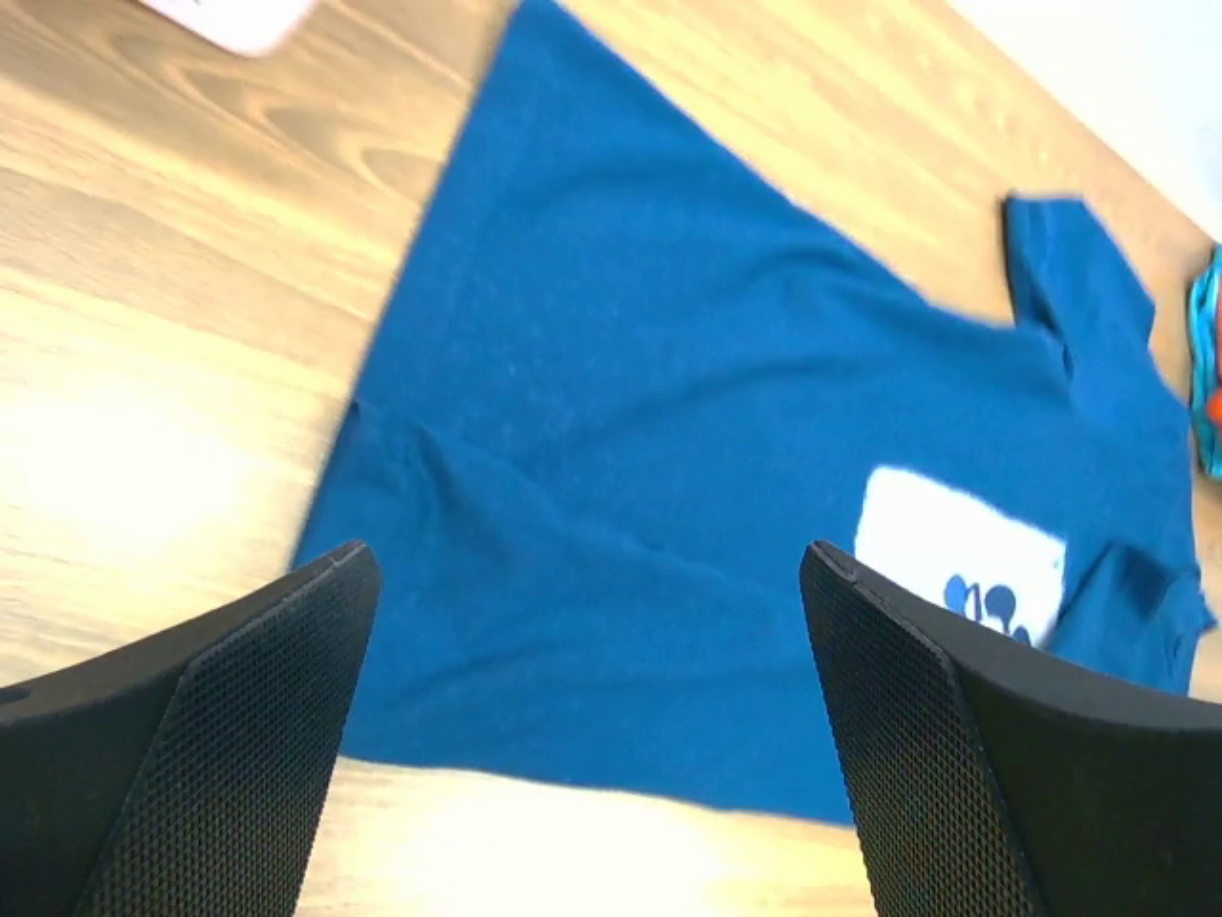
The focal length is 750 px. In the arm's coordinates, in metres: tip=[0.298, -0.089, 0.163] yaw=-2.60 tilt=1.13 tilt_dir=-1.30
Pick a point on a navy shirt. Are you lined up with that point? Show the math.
Navy shirt: at (642, 381)
Spot straight below the gripper: (398, 581)
Gap right in the image ≈ 0.103 m
Gap up in the image ≈ 0.091 m
Image right, in the arm's axes = (cos(yaw), sin(yaw)) = (cos(-2.60), sin(-2.60)) = (-0.857, -0.516)
Image up, in the arm's axes = (-sin(yaw), cos(yaw)) = (0.516, -0.857)
Move = gap right × image right + gap up × image up = 0.103 × (-0.857, -0.516) + 0.091 × (0.516, -0.857) = (-0.041, -0.131) m
Target = tip + move = (0.298, -0.089) + (-0.041, -0.131) = (0.257, -0.220) m
Distance to move = √((-0.041)² + (-0.131)²) = 0.137 m
Lined up (within 0.02 m)? 0.137 ≥ 0.02, so no
